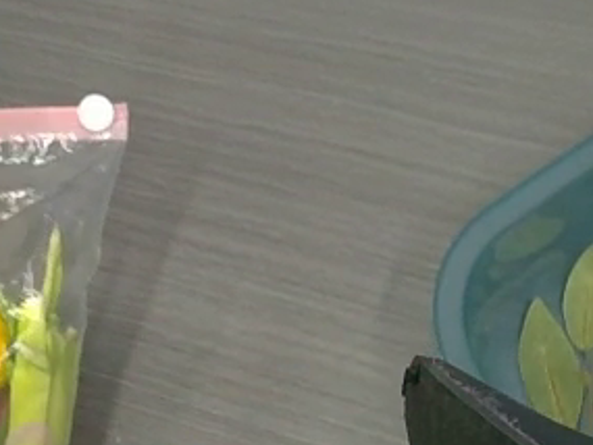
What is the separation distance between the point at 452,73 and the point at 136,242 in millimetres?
229

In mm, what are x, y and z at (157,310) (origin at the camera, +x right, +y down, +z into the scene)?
(-80, 51, 461)

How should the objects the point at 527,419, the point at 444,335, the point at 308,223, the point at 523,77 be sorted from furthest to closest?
the point at 523,77
the point at 308,223
the point at 444,335
the point at 527,419

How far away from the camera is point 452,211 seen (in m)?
0.496

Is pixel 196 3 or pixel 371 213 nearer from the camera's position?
pixel 371 213

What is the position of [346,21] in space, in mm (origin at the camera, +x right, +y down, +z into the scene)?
(32, -134, 567)

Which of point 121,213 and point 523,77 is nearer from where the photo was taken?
point 121,213

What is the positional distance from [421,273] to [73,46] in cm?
28.2

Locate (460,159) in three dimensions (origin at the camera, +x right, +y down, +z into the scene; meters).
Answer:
(0.097, -0.037, 0.514)

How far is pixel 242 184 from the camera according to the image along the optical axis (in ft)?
1.651

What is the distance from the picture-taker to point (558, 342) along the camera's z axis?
17.92 inches

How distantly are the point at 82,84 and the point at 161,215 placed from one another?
0.390ft

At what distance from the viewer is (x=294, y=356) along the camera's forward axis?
449mm

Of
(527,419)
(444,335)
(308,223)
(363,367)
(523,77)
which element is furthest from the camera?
(523,77)

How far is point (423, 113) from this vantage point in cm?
53.0

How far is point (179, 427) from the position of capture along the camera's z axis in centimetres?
42.7

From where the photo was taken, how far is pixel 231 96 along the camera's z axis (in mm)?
536

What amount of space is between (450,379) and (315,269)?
1.125 feet

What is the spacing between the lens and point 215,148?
20.32 inches

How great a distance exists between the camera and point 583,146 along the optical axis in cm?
42.7

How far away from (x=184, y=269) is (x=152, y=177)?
0.068 meters

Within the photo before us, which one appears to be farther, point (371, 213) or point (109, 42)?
point (109, 42)

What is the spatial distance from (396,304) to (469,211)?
0.247 feet
